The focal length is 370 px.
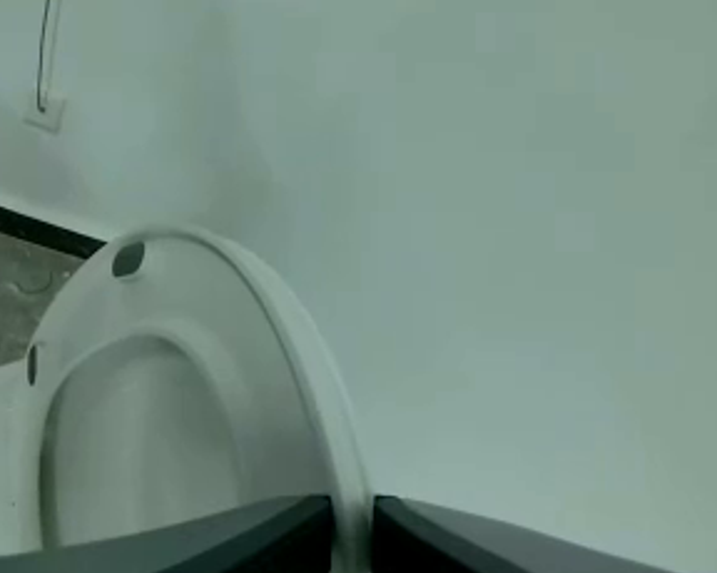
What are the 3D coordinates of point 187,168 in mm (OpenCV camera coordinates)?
(-410, -292, 855)

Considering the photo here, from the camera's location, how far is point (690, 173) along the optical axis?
0.758ft

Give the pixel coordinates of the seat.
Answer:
[304, 407]

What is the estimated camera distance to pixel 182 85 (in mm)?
716

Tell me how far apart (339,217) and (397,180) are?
131 millimetres

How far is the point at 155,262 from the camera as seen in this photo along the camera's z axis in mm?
173

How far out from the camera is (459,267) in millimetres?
390

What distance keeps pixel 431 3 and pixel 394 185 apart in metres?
0.41

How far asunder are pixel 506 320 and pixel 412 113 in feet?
1.23

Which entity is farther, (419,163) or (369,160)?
(369,160)

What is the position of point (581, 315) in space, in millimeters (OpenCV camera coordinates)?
(178, 20, 274)

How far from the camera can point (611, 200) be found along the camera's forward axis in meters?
0.28

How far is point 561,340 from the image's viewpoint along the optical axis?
0.28 metres

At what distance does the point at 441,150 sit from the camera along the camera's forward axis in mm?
472

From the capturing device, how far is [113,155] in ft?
2.56

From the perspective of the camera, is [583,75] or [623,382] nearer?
[623,382]

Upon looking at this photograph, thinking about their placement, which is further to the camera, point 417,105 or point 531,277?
point 417,105

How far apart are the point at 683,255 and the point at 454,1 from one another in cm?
58.3
